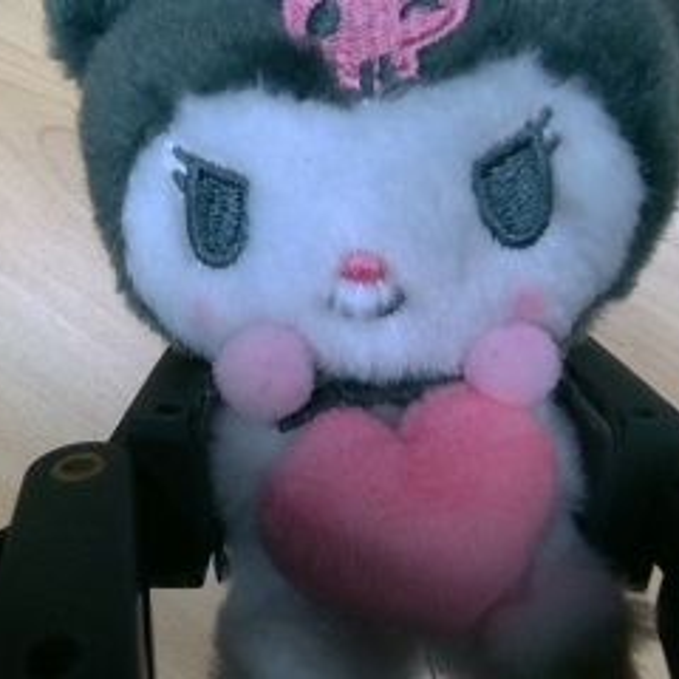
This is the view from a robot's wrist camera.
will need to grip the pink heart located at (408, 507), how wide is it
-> 2.8 centimetres
